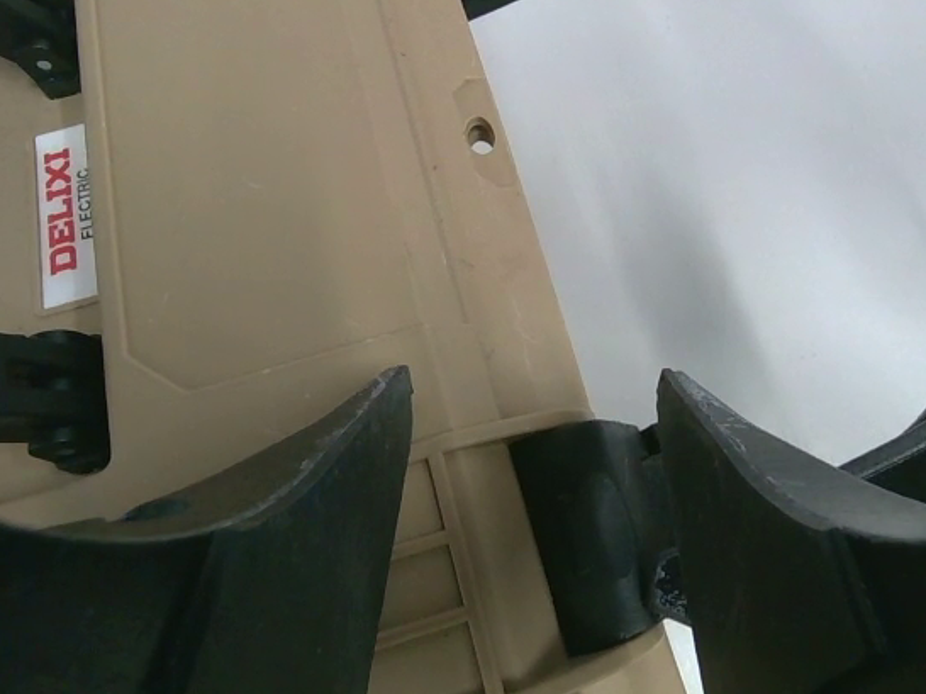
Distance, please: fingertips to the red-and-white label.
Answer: 0.15 metres
